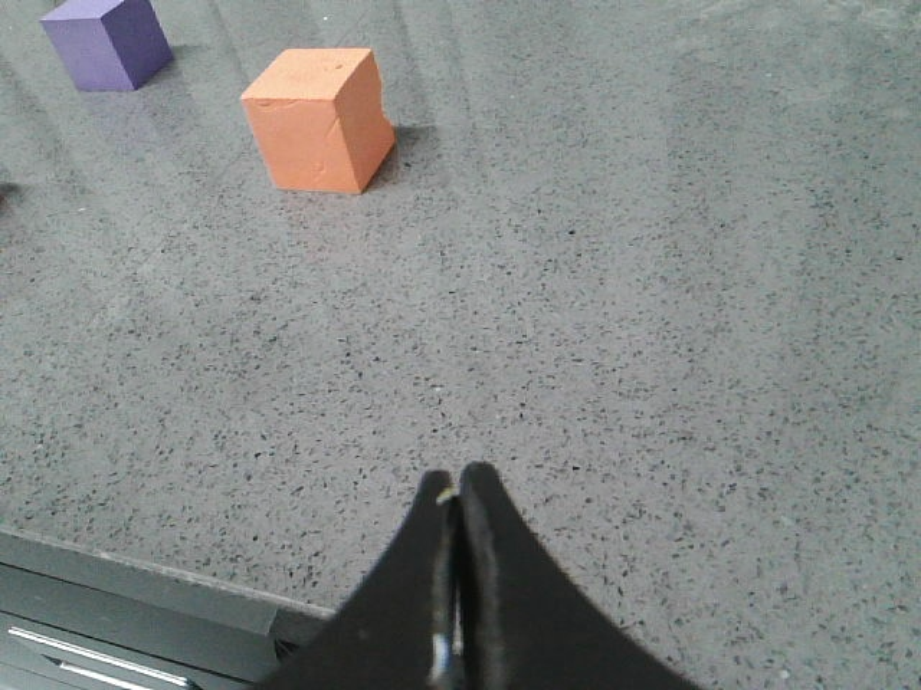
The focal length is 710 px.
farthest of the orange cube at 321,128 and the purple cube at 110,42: purple cube
